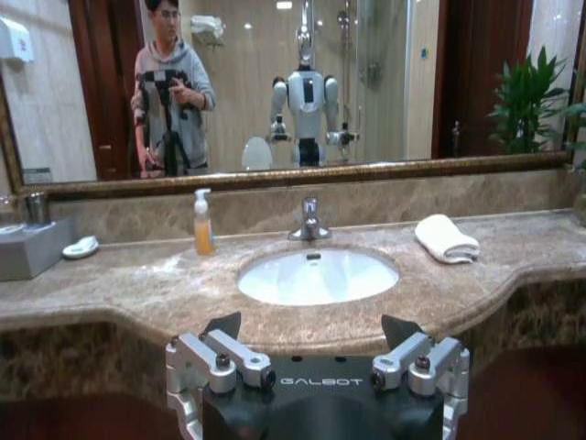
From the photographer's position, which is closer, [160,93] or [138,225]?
[138,225]

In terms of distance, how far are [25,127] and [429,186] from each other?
1337 mm

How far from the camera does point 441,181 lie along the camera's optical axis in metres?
0.94

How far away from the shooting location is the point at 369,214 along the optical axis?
37.38 inches

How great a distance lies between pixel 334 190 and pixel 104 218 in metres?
0.69

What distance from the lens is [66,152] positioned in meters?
1.18

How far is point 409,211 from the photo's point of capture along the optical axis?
95.4cm

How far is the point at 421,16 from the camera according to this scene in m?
1.95

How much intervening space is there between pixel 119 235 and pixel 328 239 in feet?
2.06

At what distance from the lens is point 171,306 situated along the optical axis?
22.16 inches

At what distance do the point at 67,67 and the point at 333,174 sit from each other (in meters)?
1.10

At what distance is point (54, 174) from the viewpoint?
3.679ft

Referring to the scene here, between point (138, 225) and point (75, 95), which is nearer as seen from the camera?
point (138, 225)

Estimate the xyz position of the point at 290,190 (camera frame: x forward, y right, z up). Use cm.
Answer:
(89.8, -1.4, 6.7)

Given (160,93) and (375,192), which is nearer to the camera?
(375,192)

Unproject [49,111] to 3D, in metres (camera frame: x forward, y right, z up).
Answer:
(1.087, -0.904, 0.298)

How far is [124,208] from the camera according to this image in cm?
86.9

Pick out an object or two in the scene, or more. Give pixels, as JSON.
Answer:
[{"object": "towel", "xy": [447, 241]}, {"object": "counter", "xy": [137, 287]}]
